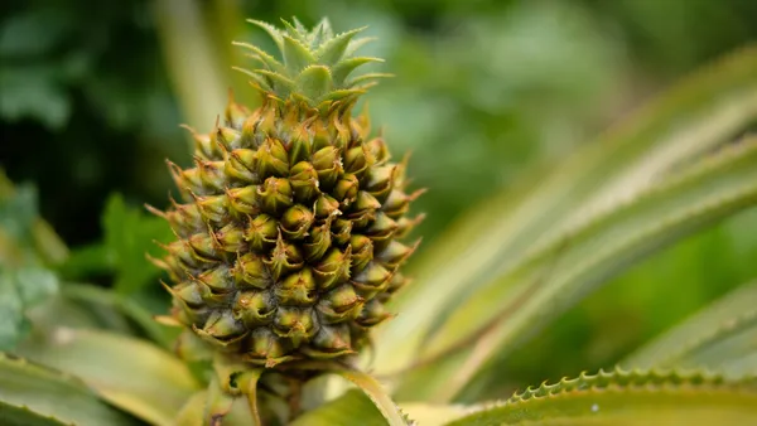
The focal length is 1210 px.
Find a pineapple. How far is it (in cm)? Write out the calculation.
Pixel: (290, 212)
Opposite edges: (265, 366), (323, 20)
Apparent size = sqrt((323 - 265)^2 + (366 - 20)^2) = 351 px
Actual size ≈ 16.5 cm
Depth = focal length * actual size / apparent size = 1210 * 16.5 / 351 = 56.9 cm
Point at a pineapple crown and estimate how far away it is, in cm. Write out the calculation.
Pixel: (311, 64)
Opposite edges: (234, 43), (390, 76)
Apparent size = sqrt((390 - 234)^2 + (76 - 43)^2) = 159 px
Actual size ≈ 7.5 cm
Depth = focal length * actual size / apparent size = 1210 * 7.5 / 159 = 57.1 cm
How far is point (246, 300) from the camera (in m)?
0.562
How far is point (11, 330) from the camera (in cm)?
60.9
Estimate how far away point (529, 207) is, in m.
0.800
